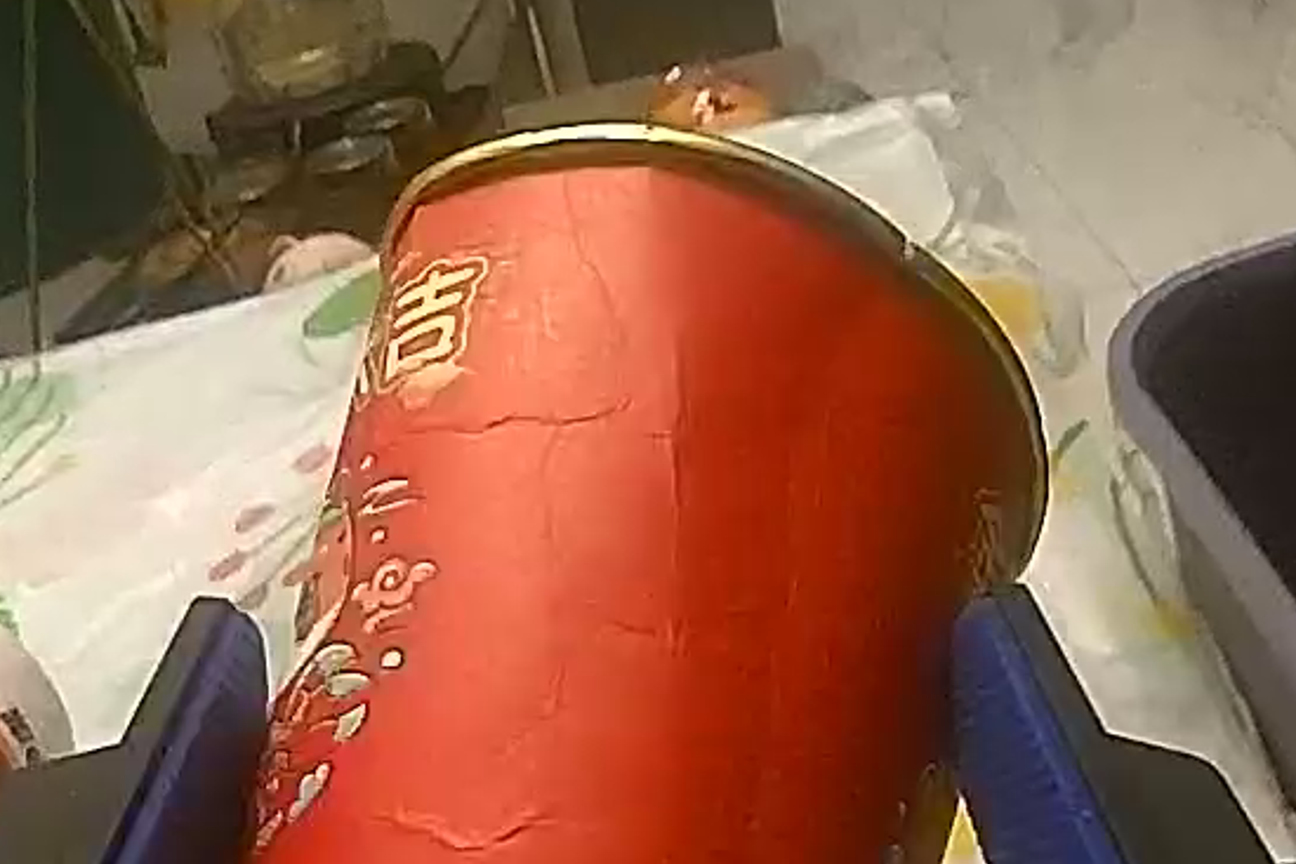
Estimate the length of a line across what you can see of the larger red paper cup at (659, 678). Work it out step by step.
Real size ~ 5.0 cm
Opposite edges: (312, 592), (947, 750)
Apparent size = sqrt((947 - 312)**2 + (750 - 592)**2) = 654 px
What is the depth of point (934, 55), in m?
2.509
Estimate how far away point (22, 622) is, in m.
0.362
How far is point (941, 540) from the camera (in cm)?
11.5
